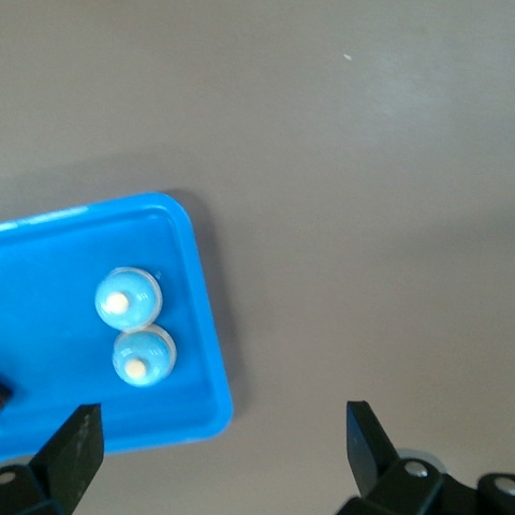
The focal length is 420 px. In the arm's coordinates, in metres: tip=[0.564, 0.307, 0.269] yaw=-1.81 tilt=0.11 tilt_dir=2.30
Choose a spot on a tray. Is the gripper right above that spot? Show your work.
Tray: at (26, 274)
Spot straight below the gripper: (254, 264)
Error right in the picture ≈ -0.241 m
Error up in the picture ≈ -0.010 m
Picture right, in the arm's axes = (cos(yaw), sin(yaw)) = (cos(-1.81), sin(-1.81)) = (-0.237, -0.972)
Picture up, in the arm's axes = (-sin(yaw), cos(yaw)) = (0.972, -0.237)
Move = error right × picture right + error up × picture up = -0.241 × (-0.237, -0.972) + (-0.010) × (0.972, -0.237) = (0.047, 0.237) m
New position = tip + move = (0.564, 0.307) + (0.047, 0.237) = (0.611, 0.544) m
Distance to move = √(0.047² + 0.237²) = 0.242 m
Lined up (within 0.02 m)? 0.242 ≥ 0.02, so no
